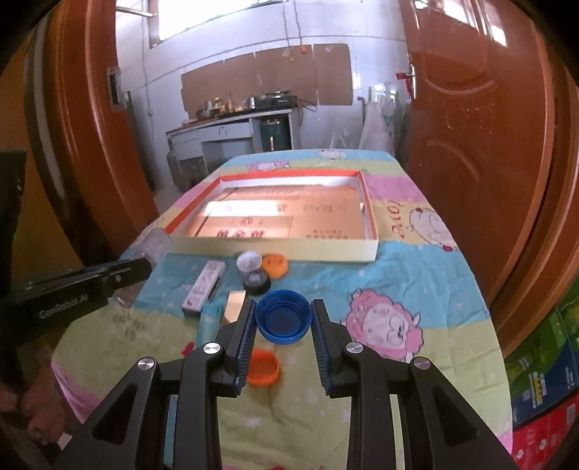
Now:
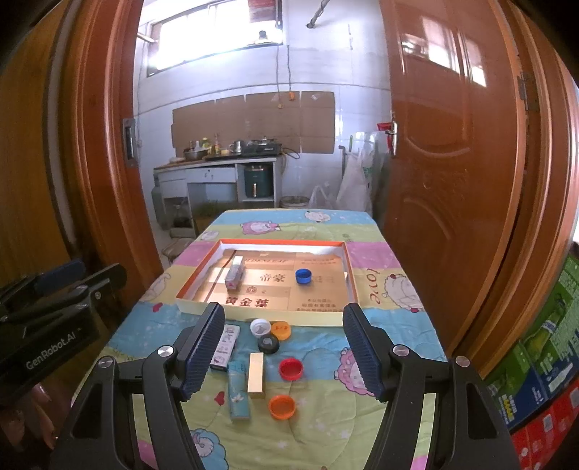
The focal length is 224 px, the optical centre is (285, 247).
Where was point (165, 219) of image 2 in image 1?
[181, 181]
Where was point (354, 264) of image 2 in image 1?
[371, 195]
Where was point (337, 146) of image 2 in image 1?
[356, 98]
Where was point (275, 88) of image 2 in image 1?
[285, 43]
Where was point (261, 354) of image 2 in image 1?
[242, 294]
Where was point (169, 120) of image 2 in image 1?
[179, 85]
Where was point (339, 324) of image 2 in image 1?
[350, 258]
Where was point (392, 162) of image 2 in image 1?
[413, 106]
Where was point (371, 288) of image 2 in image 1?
[392, 220]
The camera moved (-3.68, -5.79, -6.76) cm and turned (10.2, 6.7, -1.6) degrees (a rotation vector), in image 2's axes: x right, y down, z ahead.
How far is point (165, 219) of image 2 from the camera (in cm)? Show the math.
Same point in image 1: (181, 181)
Lens distortion: too large to triangulate
Depth by eye ≈ 215.8 cm
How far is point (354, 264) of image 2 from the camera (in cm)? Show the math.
Same point in image 1: (371, 195)
Lens distortion: too large to triangulate
Depth by eye ≈ 47.6 cm
